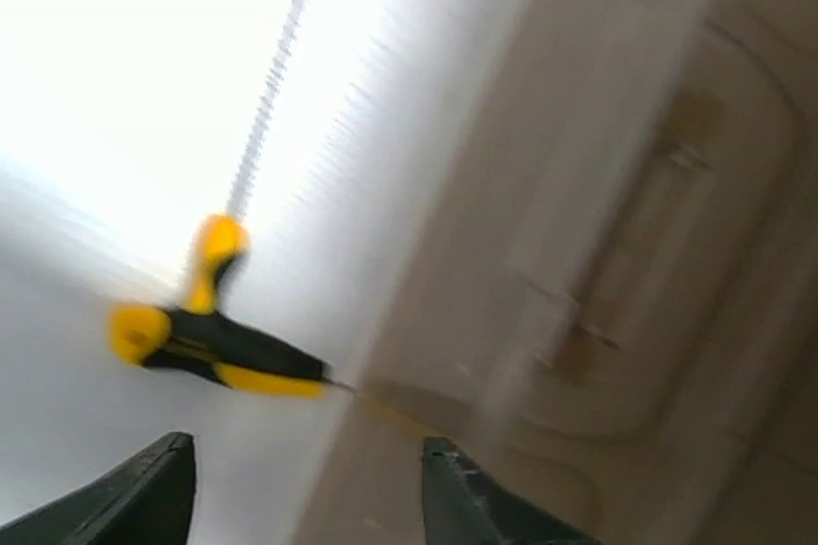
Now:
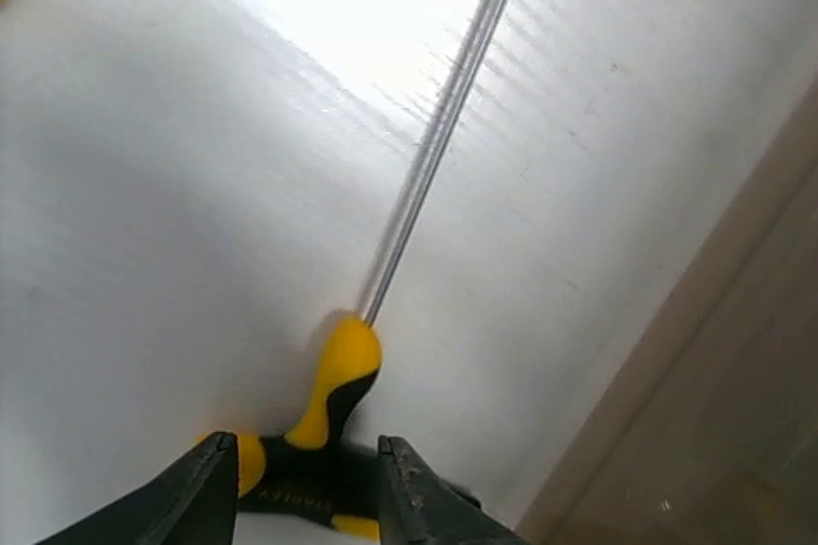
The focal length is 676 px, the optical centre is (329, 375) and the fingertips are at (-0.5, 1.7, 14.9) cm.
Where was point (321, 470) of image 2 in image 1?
[208, 331]
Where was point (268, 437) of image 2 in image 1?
[168, 309]
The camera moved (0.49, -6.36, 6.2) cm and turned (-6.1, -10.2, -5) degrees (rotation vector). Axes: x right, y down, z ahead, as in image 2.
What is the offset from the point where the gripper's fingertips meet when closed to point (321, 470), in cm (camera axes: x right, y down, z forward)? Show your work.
Same point in image 1: (208, 331)
Lens distortion: small
Corrected for the turn = (208, 331) rotated by (6.1, 10.2, 5) degrees = (336, 254)
Parallax in y = 254 - 470 = -216 px
Pixels from centre = 254 - 375 = -121 px
Depth = (focal length * move down - pixels from centre * move ahead) / parallax = (676 * (-6.36) - (-121) * 6.2) / (-216) = (-4299.36 - (-750.2)) / (-216) = -3549.16 / (-216) = 16.4 cm
Right of the camera = (x - centre x) * depth / focal length = (321 - 329) * 16.4 / 676 = -0.2 cm
Down from the camera = (y - centre y) * depth / focal length = (470 - 375) * 16.4 / 676 = 2.3 cm
From the fingertips = (right, down, depth) - fingertips = (-0.2, 2.3, 16.4) - (-0.5, 1.7, 14.9) = (0.3, 0.6, 1.5) cm
Between the fingers? maybe
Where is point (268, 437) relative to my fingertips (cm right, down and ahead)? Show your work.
Same point in image 1: (168, 309)
Lens distortion: small
Corrected for the turn = (168, 309) rotated by (6.1, 10.2, 5) degrees = (299, 229)
Parallax in y = 229 - 437 = -208 px
Pixels from centre = 229 - 375 = -146 px
Depth = (focal length * move down - pixels from centre * move ahead) / parallax = (676 * (-6.36) - (-146) * 6.2) / (-208) = (-4299.36 - (-905.2)) / (-208) = -3394.16 / (-208) = 16.3 cm
Right of the camera = (x - centre x) * depth / focal length = (268 - 329) * 16.3 / 676 = -1.5 cm
Down from the camera = (y - centre y) * depth / focal length = (437 - 375) * 16.3 / 676 = 1.5 cm
From the fingertips = (right, down, depth) - fingertips = (-1.5, 1.5, 16.3) - (-0.5, 1.7, 14.9) = (-1.0, -0.2, 1.4) cm
Between the fingers? maybe
